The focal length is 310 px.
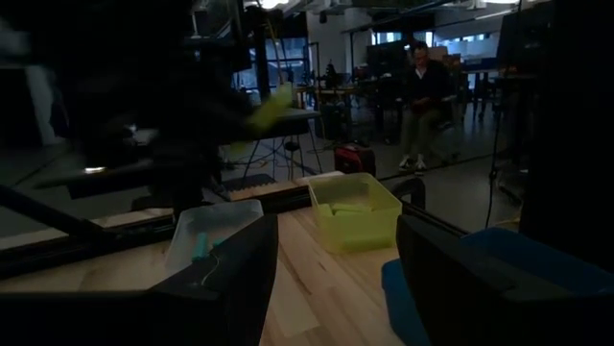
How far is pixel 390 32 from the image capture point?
15.847 ft

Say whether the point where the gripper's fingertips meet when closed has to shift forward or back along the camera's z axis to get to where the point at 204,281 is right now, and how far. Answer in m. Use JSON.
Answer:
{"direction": "back", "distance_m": 0.047}

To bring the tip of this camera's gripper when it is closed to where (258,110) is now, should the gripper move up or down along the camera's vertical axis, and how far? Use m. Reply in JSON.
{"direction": "up", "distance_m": 0.074}

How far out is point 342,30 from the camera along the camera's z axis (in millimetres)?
4873

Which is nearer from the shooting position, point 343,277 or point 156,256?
point 343,277

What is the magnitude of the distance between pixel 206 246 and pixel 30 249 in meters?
0.301

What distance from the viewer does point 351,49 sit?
192.61 inches

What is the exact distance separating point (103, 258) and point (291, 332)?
36.3 centimetres

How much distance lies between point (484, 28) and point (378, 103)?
1.960m

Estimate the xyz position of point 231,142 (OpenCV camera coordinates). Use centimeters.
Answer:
(-6.5, -2.6, 25.9)

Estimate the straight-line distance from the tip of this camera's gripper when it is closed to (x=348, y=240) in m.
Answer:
0.373

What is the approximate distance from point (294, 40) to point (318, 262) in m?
4.984

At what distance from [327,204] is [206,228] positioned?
0.229 m

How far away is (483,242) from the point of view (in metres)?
0.379

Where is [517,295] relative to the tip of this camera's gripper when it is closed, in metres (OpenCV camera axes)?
(0.028, 0.004, -0.053)

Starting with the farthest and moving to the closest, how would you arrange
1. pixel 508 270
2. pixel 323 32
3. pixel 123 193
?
pixel 323 32
pixel 123 193
pixel 508 270

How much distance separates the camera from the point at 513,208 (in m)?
2.361

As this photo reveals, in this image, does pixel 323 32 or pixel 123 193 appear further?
pixel 323 32

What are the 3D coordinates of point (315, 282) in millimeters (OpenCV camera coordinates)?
(7, 143, 413)

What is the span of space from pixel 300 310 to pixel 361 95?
4.544m

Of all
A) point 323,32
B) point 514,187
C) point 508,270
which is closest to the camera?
point 508,270

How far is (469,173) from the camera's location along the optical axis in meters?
3.193

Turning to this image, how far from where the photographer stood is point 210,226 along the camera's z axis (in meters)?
0.524

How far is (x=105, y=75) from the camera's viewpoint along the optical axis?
23.9cm

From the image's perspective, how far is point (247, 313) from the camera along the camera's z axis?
0.073 meters

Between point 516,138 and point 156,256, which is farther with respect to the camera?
point 516,138

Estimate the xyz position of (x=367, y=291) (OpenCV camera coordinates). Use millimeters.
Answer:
(73, 146, 387)
